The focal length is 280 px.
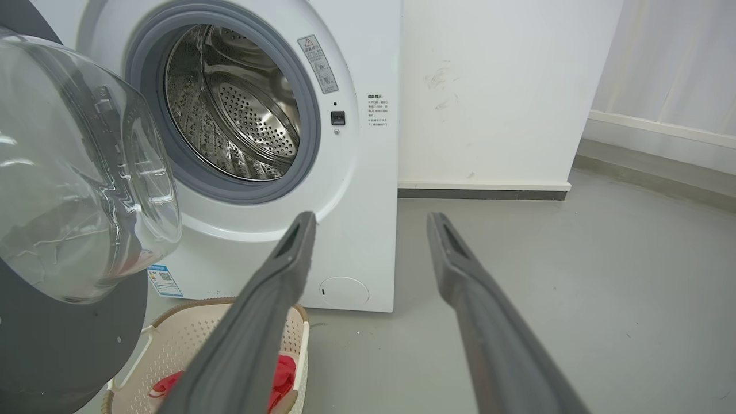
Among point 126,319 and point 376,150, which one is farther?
point 376,150

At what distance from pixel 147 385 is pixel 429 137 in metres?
1.01

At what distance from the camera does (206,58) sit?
0.79 m

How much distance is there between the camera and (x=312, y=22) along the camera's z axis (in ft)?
1.28

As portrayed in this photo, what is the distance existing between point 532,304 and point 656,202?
0.87 m

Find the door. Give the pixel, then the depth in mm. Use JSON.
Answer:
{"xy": [74, 172], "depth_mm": 251}

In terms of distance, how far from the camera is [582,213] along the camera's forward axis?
1.04 m

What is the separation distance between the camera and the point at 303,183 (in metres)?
0.53

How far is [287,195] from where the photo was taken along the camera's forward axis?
550 millimetres

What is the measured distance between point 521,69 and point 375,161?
2.469 ft

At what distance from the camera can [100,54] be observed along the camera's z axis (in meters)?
0.45

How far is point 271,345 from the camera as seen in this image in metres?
0.07

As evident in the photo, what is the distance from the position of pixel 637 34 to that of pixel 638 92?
0.828 ft

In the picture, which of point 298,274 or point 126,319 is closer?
point 298,274

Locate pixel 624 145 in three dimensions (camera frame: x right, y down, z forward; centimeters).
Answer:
(131.9, -30.9, 139.8)

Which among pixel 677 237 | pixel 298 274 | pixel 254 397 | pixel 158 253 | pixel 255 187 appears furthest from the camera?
pixel 677 237

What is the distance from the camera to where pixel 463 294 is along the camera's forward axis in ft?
0.26

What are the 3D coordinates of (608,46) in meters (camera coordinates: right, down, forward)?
(0.758, -0.496, 0.848)
